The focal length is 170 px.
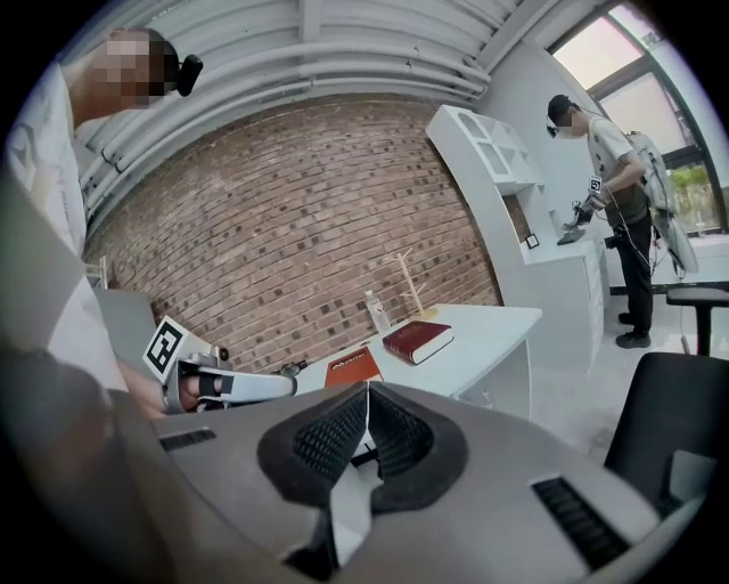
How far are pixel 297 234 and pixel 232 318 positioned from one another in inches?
21.93

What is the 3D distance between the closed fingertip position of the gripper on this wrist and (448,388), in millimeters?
306

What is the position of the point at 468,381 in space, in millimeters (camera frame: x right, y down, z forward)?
(208, 175, 308)

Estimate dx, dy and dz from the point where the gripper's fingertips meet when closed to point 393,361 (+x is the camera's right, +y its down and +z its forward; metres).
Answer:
(0.088, 0.153, 0.428)

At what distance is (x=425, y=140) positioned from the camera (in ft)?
3.33

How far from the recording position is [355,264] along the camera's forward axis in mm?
896

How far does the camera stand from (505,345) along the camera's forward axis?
0.35 meters

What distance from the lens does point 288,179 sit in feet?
2.69

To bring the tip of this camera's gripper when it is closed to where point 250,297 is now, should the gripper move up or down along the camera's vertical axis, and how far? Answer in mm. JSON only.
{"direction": "up", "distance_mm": 53}

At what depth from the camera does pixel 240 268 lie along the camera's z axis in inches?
30.28

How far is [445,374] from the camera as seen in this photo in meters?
0.36

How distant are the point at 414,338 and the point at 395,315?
1.358 feet

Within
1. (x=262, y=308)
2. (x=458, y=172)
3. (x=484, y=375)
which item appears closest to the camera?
(x=484, y=375)

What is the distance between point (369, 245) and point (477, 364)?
75.7 cm

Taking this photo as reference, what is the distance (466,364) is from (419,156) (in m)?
1.32

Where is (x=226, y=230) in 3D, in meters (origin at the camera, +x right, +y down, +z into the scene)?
(-0.773, -0.360, 0.748)

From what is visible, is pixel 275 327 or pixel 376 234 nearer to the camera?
pixel 275 327

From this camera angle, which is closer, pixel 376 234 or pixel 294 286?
pixel 294 286

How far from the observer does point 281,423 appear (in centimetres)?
5.6

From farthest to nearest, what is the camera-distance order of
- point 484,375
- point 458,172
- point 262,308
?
1. point 458,172
2. point 262,308
3. point 484,375

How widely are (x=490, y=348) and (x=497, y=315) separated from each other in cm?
19.6

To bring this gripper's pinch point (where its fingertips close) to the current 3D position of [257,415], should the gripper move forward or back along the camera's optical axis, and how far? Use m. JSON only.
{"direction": "back", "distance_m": 0.048}

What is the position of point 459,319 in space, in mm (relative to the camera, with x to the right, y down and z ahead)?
(349, 87, 612)

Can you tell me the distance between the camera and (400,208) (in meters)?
0.96

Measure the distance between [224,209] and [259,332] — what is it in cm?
72.0

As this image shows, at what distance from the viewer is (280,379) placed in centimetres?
15.5

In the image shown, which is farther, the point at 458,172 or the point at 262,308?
the point at 458,172
